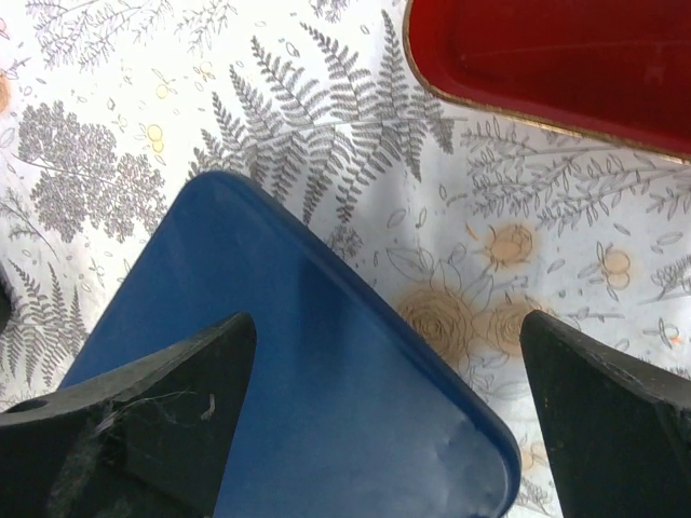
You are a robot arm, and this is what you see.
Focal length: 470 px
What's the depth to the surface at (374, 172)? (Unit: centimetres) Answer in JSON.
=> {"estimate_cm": 22.8}
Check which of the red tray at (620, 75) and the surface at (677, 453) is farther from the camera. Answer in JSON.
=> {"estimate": "red tray at (620, 75)"}
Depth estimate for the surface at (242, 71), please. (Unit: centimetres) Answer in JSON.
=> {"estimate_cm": 25.0}
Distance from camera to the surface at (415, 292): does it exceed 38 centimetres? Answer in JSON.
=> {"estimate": false}
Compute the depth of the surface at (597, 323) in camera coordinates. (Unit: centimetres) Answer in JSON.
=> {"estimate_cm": 19.4}
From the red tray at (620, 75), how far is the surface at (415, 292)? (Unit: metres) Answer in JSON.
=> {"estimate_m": 0.128}
